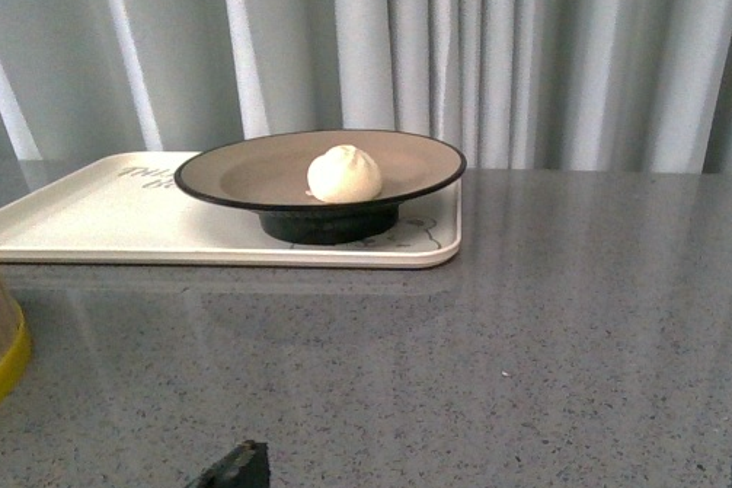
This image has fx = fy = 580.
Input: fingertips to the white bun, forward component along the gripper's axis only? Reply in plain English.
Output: Approximately 367 millimeters.
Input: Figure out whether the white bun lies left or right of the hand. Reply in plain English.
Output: I'd say left.
